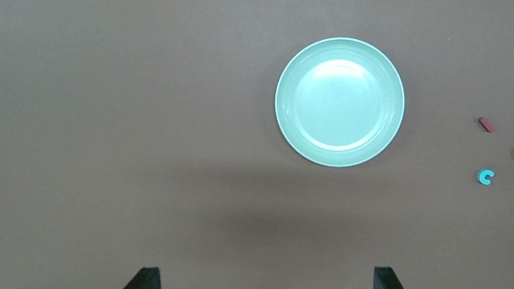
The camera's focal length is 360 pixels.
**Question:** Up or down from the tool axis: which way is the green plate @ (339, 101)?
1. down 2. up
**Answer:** 2

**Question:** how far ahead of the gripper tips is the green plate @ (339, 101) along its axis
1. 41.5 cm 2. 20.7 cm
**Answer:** 1

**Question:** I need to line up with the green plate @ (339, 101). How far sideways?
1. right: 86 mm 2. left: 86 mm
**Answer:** 1

